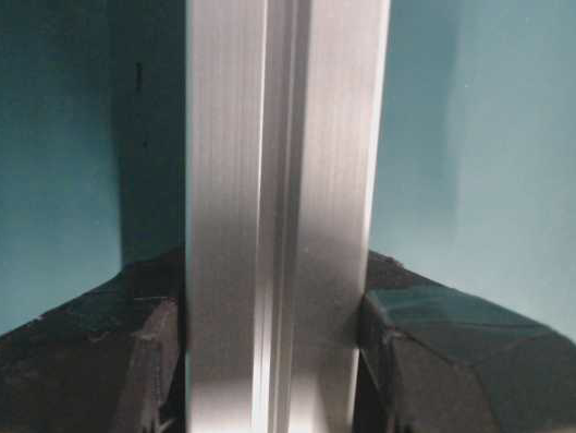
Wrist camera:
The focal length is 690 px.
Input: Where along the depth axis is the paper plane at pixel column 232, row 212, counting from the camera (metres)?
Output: I can't find the paper plane in this picture.
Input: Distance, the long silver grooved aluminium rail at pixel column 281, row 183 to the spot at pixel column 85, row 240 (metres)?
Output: 0.061 m.
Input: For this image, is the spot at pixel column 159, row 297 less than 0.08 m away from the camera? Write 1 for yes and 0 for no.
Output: 0
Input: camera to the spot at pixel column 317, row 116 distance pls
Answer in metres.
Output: 0.104 m.
